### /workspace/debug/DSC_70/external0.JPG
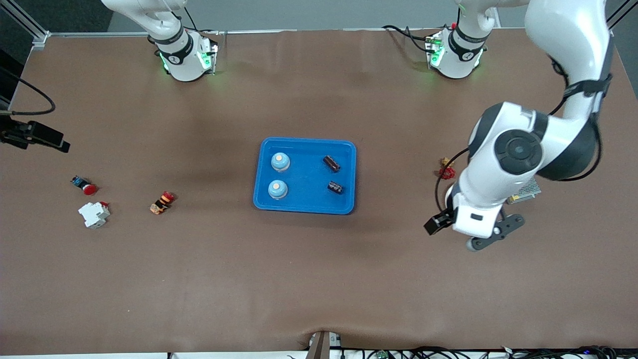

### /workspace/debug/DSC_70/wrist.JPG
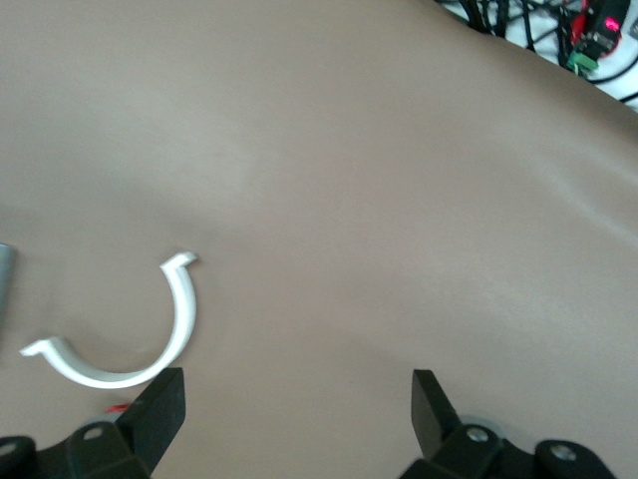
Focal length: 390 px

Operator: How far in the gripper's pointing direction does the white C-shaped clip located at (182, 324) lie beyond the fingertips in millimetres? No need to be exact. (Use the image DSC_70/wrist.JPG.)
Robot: Something like 225 millimeters.
